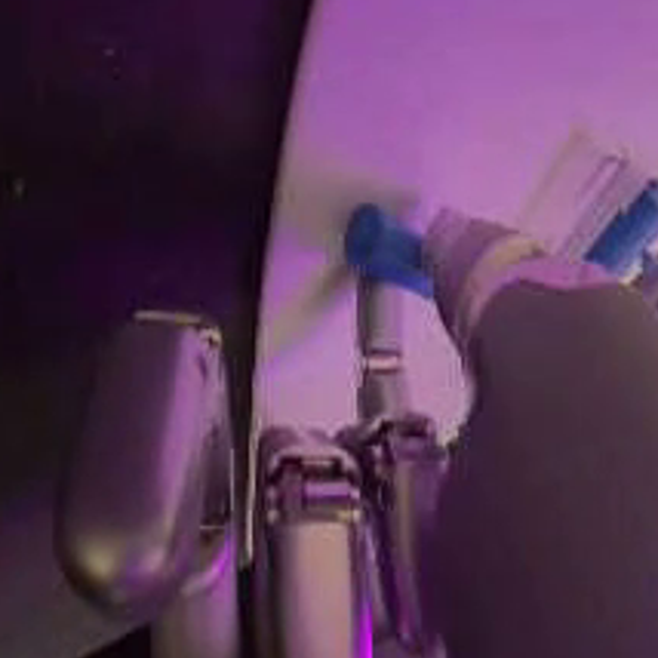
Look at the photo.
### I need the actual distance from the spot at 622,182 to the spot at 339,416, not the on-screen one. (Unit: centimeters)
Looks like 15.8 centimeters.

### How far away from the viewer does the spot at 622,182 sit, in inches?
The depth is 5.4 inches.

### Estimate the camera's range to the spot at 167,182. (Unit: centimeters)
9.1 centimeters, roughly.

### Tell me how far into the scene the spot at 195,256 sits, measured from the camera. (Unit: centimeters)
The depth is 10.8 centimeters.

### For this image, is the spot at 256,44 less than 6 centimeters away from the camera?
Nope

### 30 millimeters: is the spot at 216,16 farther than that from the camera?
Yep

